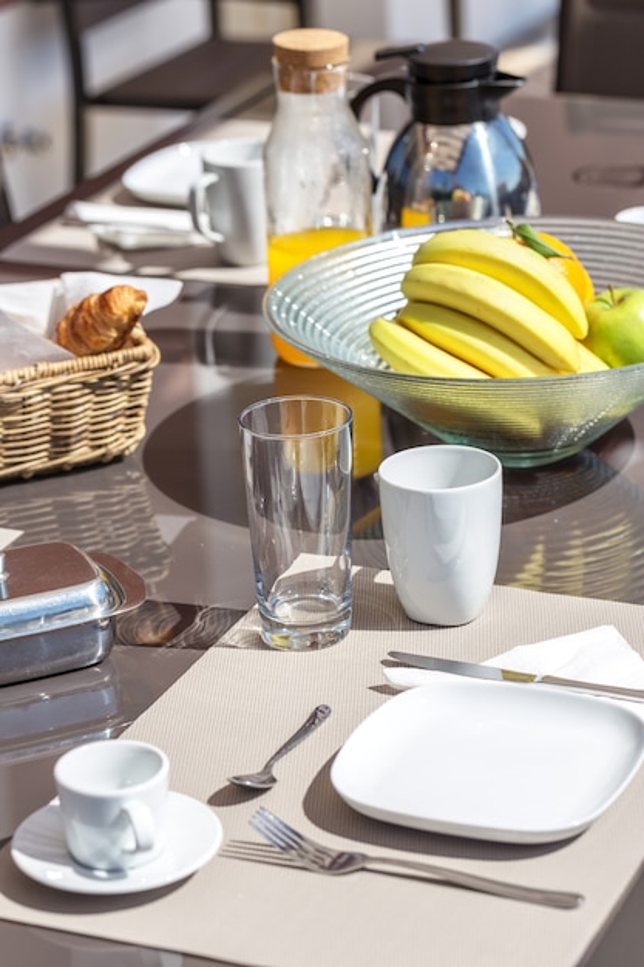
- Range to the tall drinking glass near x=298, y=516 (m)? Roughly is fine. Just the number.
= 1.42
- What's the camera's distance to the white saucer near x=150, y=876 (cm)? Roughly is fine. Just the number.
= 121
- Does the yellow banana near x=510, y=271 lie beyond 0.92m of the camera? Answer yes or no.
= Yes.
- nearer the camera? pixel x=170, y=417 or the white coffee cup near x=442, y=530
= white coffee cup near x=442, y=530
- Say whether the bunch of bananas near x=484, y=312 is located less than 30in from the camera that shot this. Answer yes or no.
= No.
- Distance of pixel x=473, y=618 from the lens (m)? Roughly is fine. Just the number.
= 1.45
